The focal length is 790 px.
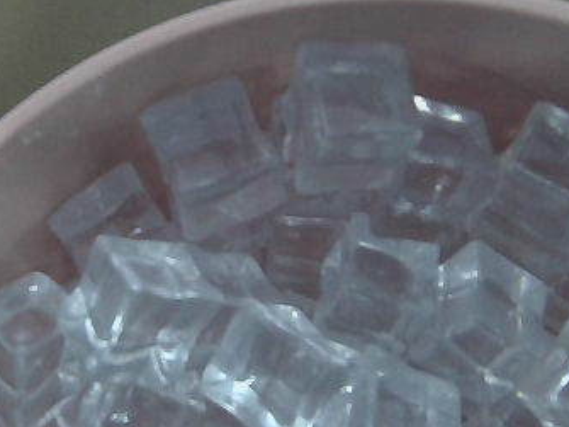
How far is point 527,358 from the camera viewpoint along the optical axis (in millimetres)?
165

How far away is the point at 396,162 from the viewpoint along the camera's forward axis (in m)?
0.15

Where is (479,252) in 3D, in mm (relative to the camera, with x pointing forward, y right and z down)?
(166, 40, 8)

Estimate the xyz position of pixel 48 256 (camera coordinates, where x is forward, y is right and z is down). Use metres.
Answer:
(0.171, -0.052, 0.010)

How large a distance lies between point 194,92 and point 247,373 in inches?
2.28

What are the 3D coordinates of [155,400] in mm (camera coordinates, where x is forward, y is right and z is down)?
(165, -27, 39)

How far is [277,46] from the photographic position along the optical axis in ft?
0.46

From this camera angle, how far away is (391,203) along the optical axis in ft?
0.54

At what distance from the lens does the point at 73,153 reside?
15.4 centimetres

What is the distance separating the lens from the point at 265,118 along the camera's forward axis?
6.07 inches

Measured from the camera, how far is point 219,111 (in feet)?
0.50

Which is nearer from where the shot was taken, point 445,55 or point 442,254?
point 445,55

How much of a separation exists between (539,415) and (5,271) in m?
0.11

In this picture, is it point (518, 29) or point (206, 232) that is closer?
point (518, 29)

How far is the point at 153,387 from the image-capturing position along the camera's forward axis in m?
0.16

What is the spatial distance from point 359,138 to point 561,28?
39 millimetres

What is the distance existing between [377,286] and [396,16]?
0.199ft

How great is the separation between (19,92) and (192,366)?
119 mm

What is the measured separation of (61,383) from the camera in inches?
6.50

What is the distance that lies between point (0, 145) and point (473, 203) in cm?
9.3

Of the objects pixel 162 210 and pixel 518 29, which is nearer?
pixel 518 29
